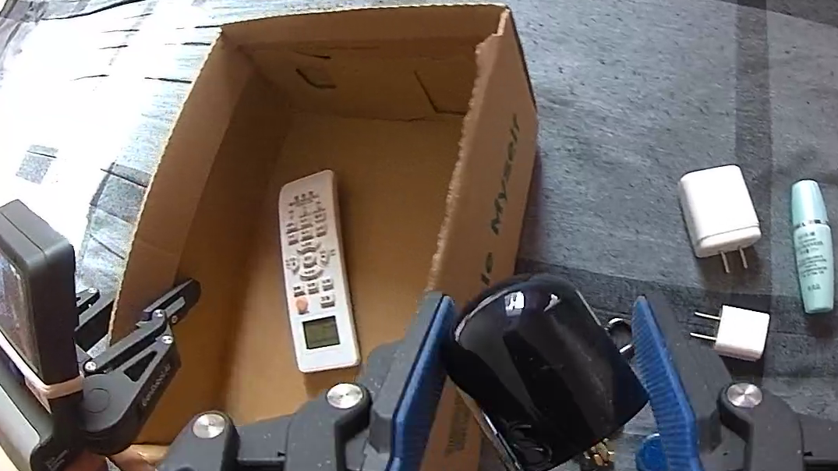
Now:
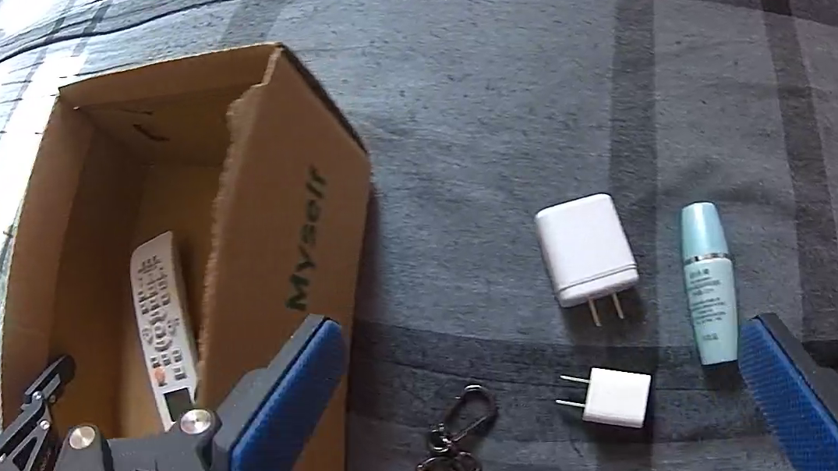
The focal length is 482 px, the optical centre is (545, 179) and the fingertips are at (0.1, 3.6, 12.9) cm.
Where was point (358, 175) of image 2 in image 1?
[531, 133]
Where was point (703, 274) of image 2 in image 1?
[810, 235]
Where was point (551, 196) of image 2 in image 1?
[689, 166]
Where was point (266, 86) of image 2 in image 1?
[500, 37]
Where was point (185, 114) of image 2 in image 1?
[363, 63]
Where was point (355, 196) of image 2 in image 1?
[528, 150]
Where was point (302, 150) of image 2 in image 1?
[511, 99]
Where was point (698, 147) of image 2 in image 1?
[803, 138]
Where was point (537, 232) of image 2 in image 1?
[678, 194]
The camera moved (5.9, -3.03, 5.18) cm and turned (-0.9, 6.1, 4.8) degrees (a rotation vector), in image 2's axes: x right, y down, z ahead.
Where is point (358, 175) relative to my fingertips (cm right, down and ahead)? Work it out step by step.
Match in image 1: (531, 133)
Lens distortion: too large to triangulate
Depth by eye ≈ 24.7 cm
Right of the camera ≈ -10.1 cm
Down from the camera ≈ -0.2 cm
Offset = (right, down, depth) − fingertips = (-10.1, -0.2, 24.7) − (0.1, 3.6, 12.9) = (-10.2, -3.8, 11.8) cm
Is that point where the fingertips would close? no
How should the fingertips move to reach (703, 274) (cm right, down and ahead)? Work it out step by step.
Match in image 1: (810, 235)
Lens distortion: large, but it has little effect on this depth
With the camera's turn undone = (810, 235) rotated by (0.9, -6.1, -4.8) degrees = (750, 206)
Parallax in y = 206 − 274 = -68 px
Pixels from centre = 206 − 179 = 27 px
Depth = (focal length × move down − pixels from centre × move ahead) ÷ parallax = (482 × (-3.03) − 27 × 5.18) ÷ (-68) = (-1460.46 − 139.86) ÷ (-68) = -1600.32 ÷ (-68) = 23.5 cm
Right of the camera ≈ 8.1 cm
Down from the camera ≈ 4.9 cm
Offset = (right, down, depth) − fingertips = (8.1, 4.9, 23.5) − (0.1, 3.6, 12.9) = (8.0, 1.3, 10.6) cm
Is that point where the fingertips would close? no
